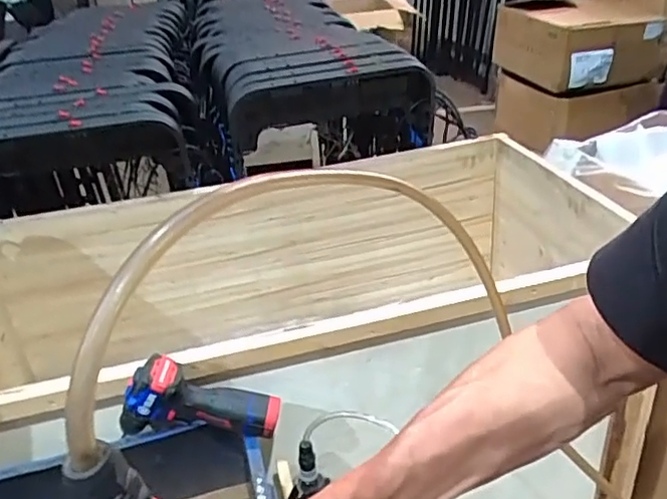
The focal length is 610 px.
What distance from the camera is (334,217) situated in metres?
1.514

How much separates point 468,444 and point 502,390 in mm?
42

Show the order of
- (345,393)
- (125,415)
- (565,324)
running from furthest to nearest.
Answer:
(345,393)
(125,415)
(565,324)

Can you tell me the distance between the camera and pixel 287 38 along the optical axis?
182.5 cm

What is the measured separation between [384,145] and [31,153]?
0.907 m

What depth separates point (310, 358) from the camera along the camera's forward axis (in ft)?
3.074

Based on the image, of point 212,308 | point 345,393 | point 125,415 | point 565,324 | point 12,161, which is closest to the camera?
point 565,324

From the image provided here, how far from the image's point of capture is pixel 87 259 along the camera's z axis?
4.579 feet

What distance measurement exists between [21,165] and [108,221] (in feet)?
0.672

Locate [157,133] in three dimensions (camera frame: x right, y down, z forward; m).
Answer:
(-0.364, -0.241, 1.261)

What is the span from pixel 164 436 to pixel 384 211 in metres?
0.836

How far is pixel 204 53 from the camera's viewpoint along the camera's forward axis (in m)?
1.923

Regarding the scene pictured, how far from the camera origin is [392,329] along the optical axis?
0.938 meters

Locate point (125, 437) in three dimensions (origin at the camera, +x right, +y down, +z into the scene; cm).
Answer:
(-29.0, 26.1, 86.6)

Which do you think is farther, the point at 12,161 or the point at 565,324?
the point at 12,161

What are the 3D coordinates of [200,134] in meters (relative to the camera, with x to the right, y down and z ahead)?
(-0.304, -0.264, 1.393)

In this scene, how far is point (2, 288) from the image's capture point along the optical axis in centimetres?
140.2

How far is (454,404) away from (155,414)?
552 mm

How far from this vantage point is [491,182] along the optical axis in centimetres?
163.0

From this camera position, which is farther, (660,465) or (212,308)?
(212,308)

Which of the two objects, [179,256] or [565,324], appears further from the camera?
[179,256]

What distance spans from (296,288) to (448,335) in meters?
0.682

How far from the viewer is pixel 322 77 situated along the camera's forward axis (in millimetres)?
1371
